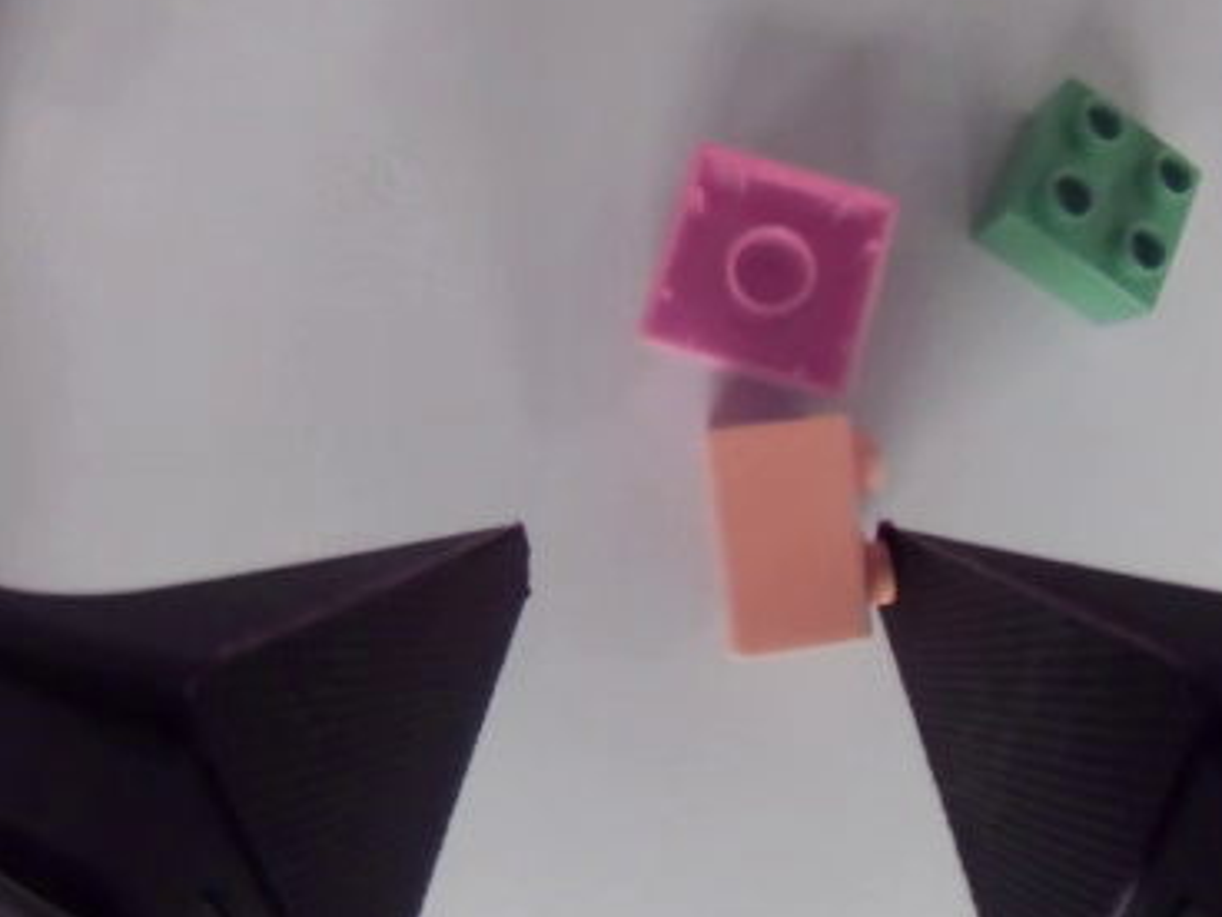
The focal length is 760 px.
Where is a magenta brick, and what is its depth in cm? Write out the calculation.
Location: (765, 284)
Edge pixels: (739, 371), (801, 171)
Span in the image = sqrt((801 - 739)**2 + (371 - 171)**2) = 209 px
Actual span ~ 3.2 cm
Depth = focal length * actual span / span in the image = 760 * 3.2 / 209 = 11.6 cm
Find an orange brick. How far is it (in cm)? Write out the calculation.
Location: (795, 470)
Edge pixels: (721, 544), (856, 528)
Span in the image = sqrt((856 - 721)**2 + (544 - 528)**2) = 136 px
Actual span ~ 1.8 cm
Depth = focal length * actual span / span in the image = 760 * 1.8 / 136 = 10.1 cm
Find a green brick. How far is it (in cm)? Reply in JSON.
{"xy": [1084, 217], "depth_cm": 11.0}
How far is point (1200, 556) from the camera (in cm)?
12.7
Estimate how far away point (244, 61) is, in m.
0.137
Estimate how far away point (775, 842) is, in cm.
12.1
